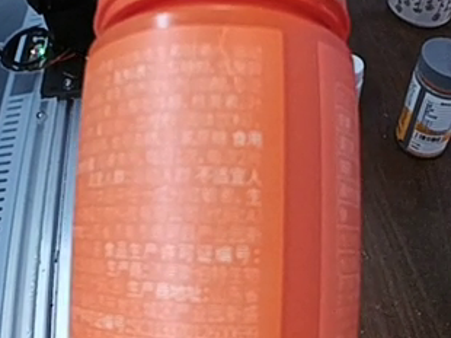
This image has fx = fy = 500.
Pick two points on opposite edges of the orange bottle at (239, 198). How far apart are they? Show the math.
Physical size ≈ 4.5 cm
Opposite edges: (78, 192), (359, 203)
Size in pixels = sqrt((359 - 78)^2 + (203 - 192)^2) = 281 px
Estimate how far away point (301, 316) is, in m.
0.064
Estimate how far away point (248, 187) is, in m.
0.066
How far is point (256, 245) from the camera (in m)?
0.064
